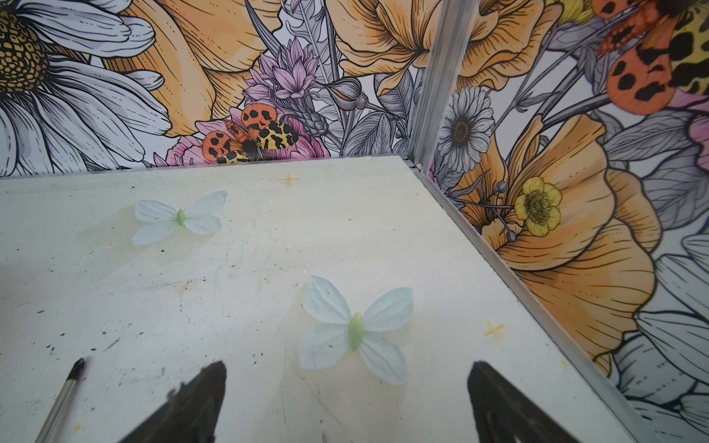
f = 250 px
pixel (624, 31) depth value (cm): 20
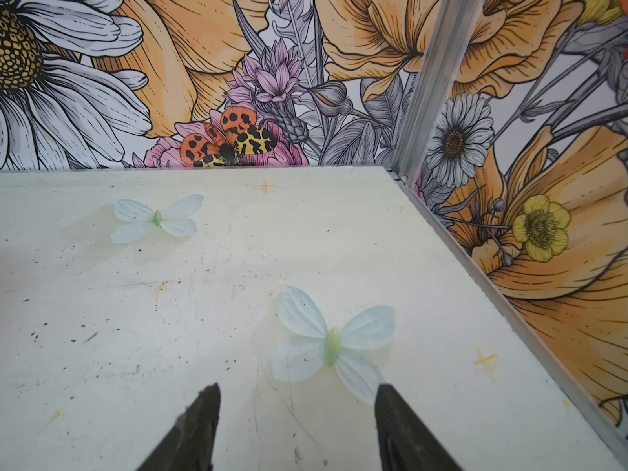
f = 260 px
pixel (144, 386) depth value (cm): 17
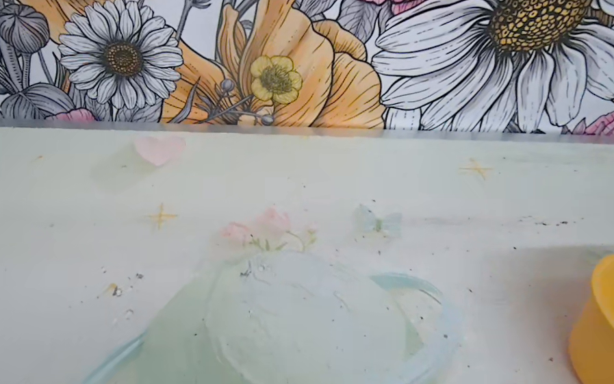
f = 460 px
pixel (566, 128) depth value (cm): 60
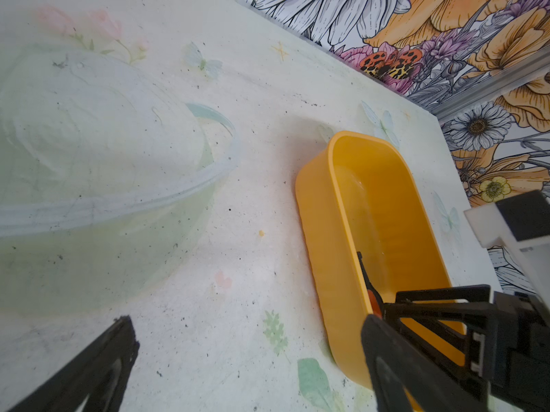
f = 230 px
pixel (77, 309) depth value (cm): 13
